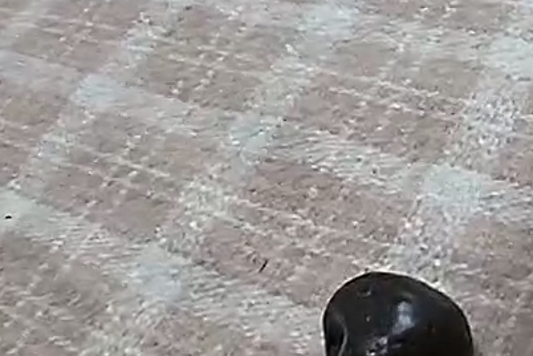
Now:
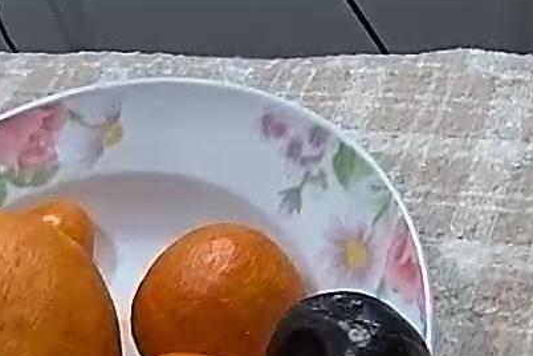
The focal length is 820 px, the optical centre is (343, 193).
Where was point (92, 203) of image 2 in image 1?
out of view
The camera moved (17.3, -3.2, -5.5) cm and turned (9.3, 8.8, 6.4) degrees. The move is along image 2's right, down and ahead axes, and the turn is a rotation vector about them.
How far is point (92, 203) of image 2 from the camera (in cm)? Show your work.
Same point in image 1: out of view, so can't triangulate
Depth by eye ≈ 22.1 cm
